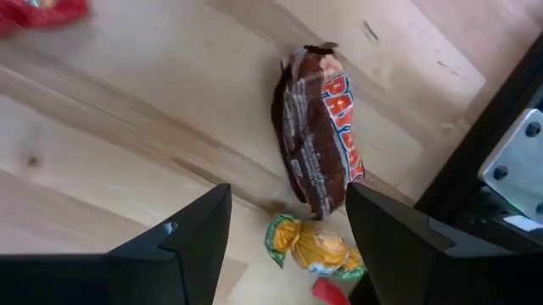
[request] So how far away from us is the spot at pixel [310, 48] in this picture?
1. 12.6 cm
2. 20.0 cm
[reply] 1
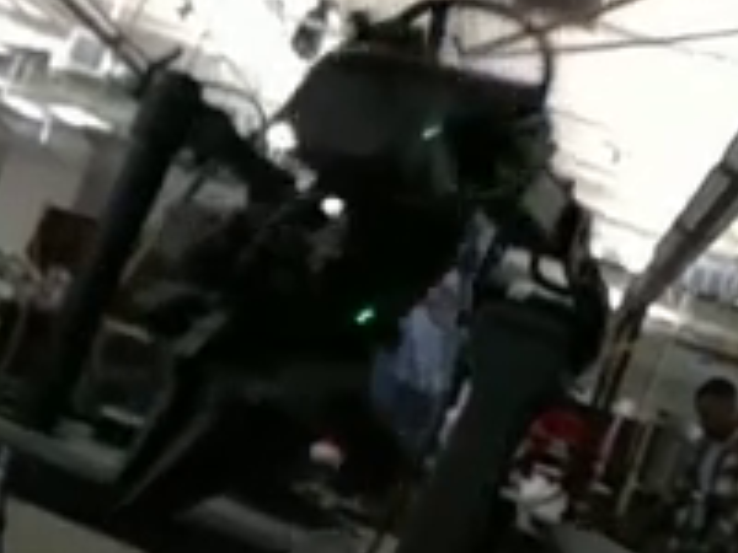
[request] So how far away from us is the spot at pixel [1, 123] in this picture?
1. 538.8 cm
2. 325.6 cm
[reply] 1
